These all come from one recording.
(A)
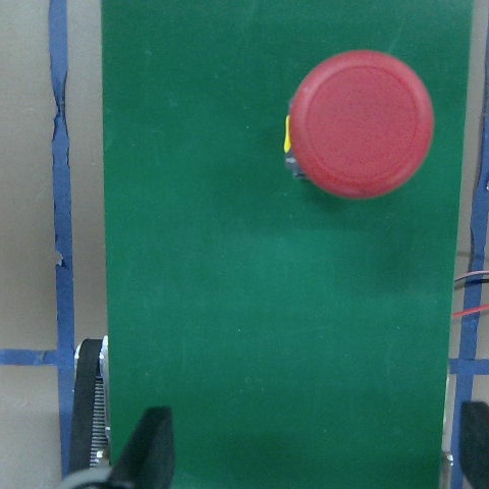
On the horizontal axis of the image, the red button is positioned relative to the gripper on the right.
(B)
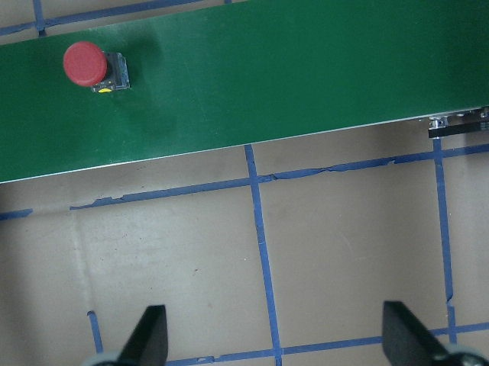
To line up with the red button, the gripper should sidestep left.
